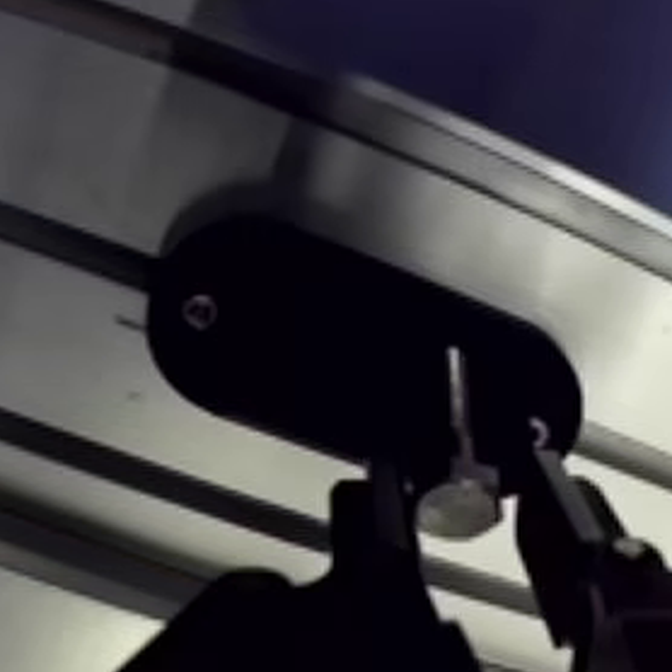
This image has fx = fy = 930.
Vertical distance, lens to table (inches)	7.8
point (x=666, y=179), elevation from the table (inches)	2.8
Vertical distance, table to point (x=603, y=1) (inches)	2.8
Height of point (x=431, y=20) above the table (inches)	2.8
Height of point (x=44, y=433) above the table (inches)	0.0
